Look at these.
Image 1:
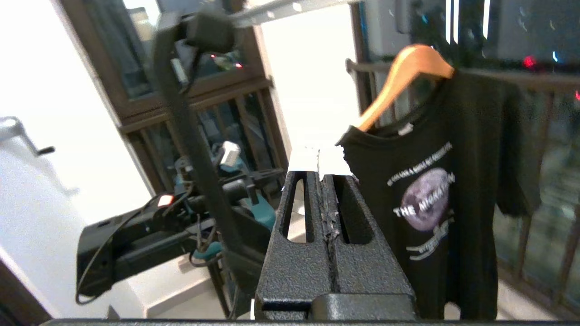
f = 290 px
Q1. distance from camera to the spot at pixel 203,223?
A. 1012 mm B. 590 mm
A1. B

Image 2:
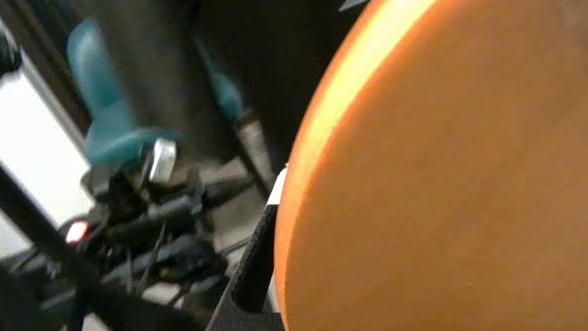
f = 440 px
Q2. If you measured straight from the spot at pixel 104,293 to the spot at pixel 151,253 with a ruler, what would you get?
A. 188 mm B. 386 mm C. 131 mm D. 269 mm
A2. D

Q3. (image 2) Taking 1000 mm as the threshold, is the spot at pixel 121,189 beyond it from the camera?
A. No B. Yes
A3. A

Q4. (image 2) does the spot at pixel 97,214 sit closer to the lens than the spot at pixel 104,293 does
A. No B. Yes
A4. A

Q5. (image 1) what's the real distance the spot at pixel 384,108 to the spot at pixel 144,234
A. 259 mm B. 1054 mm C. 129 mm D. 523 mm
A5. D

